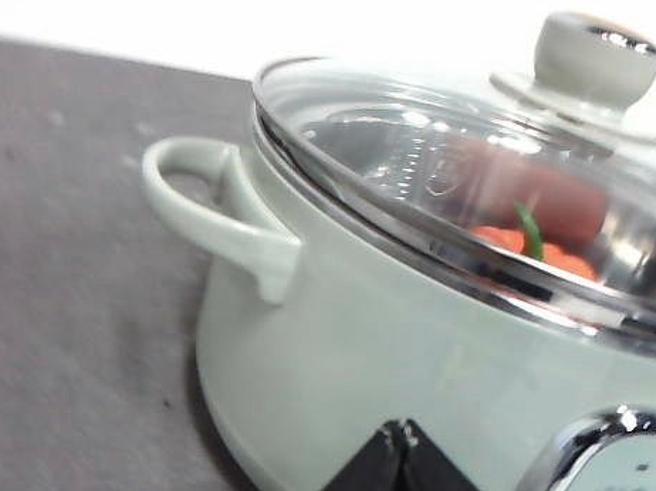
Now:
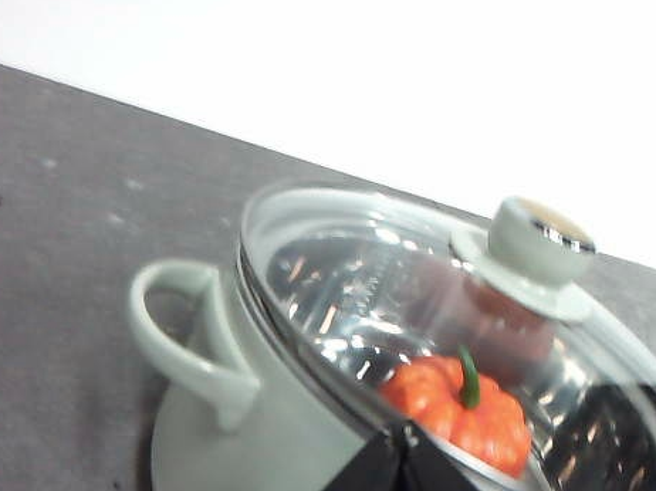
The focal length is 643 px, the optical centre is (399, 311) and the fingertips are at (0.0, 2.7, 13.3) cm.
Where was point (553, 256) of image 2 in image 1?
[617, 63]
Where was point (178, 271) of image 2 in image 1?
[193, 149]
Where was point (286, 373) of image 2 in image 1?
[330, 223]
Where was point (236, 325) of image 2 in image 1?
[265, 189]
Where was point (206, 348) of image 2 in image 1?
[236, 219]
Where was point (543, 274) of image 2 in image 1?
[605, 89]
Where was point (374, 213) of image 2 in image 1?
[397, 93]
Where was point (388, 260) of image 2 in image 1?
[420, 146]
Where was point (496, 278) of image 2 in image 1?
[547, 114]
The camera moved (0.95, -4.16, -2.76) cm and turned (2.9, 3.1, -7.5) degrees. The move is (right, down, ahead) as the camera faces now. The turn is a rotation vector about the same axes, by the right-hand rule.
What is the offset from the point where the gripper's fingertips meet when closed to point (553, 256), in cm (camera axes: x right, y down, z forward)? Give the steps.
In image 1: (617, 63)
Lens distortion: small
Without the rotation = (617, 63) rotated by (-2.9, -3.1, 7.5) degrees = (603, 131)
Disparity in y = 131 - 256 = -125 px
Pixels from centre = 131 - 311 = -180 px
Depth = (focal length * move down - pixels from centre * move ahead) / disparity = (643 * (-4.16) - (-180) * (-2.76)) / (-125) = (-2674.88 - 496.8) / (-125) = -3171.68 / (-125) = 25.4 cm
Right of the camera = (x - centre x) * depth / focal length = (553 - 399) * 25.4 / 643 = 6.1 cm
Down from the camera = (y - centre y) * depth / focal length = (256 - 311) * 25.4 / 643 = -2.2 cm
From the fingertips = (right, down, depth) - fingertips = (6.1, -2.2, 25.4) - (0.0, 2.7, 13.3) = (6.1, -4.9, 12.1) cm
Would closing now pinch that exact spot? no
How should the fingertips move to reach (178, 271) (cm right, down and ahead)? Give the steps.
In image 1: (193, 149)
Lens distortion: small
Without the rotation = (193, 149) rotated by (-2.9, -3.1, 7.5) degrees = (178, 153)
Disparity in y = 153 - 271 = -118 px
Pixels from centre = 153 - 311 = -158 px
Depth = (focal length * move down - pixels from centre * move ahead) / disparity = (643 * (-4.16) - (-158) * (-2.76)) / (-118) = (-2674.88 - 436.08) / (-118) = -3110.96 / (-118) = 26.4 cm
Right of the camera = (x - centre x) * depth / focal length = (178 - 399) * 26.4 / 643 = -9.1 cm
Down from the camera = (y - centre y) * depth / focal length = (271 - 311) * 26.4 / 643 = -1.6 cm
From the fingertips = (right, down, depth) - fingertips = (-9.1, -1.6, 26.4) - (0.0, 2.7, 13.3) = (-9.1, -4.3, 13.1) cm
Would closing now pinch that exact spot? no
